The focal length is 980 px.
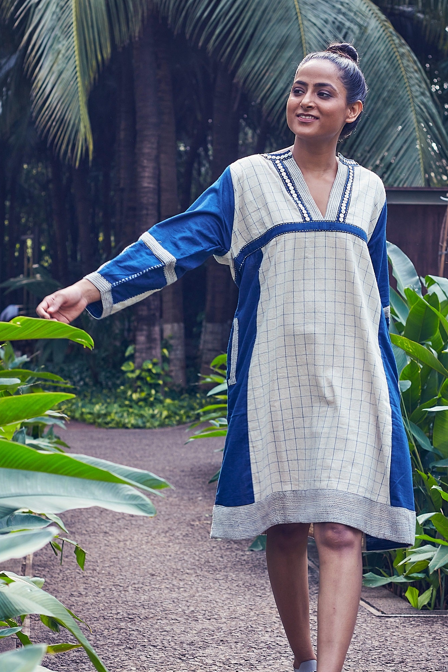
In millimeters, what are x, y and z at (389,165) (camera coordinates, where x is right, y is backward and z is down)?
(1679, -9866, -1720)

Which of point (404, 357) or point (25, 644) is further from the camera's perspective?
point (404, 357)

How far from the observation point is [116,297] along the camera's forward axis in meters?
2.30

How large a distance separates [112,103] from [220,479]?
14.6 m

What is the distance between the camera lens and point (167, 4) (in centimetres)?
1084

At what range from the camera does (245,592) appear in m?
3.71

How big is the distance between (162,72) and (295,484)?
10841 millimetres

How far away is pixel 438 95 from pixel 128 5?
457 centimetres

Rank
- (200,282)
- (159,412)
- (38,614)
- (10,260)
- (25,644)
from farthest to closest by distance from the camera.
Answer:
(10,260)
(200,282)
(159,412)
(25,644)
(38,614)

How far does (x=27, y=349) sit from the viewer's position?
1662cm

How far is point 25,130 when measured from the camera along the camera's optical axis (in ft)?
52.8

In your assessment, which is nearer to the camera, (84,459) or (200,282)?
(84,459)

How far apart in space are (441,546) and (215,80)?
11077mm

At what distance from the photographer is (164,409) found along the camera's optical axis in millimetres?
11270

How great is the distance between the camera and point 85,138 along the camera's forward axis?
377 inches

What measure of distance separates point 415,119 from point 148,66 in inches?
150

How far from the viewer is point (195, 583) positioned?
153 inches

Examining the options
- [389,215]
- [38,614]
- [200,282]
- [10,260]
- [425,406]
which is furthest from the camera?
[10,260]

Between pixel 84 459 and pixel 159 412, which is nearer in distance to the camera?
pixel 84 459

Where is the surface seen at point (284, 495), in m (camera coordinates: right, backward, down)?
(0.15, -2.40, 0.39)

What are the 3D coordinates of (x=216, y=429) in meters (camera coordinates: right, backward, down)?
(-0.04, -5.14, 0.49)

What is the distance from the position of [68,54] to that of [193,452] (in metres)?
3.90

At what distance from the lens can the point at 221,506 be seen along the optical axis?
2.50 m
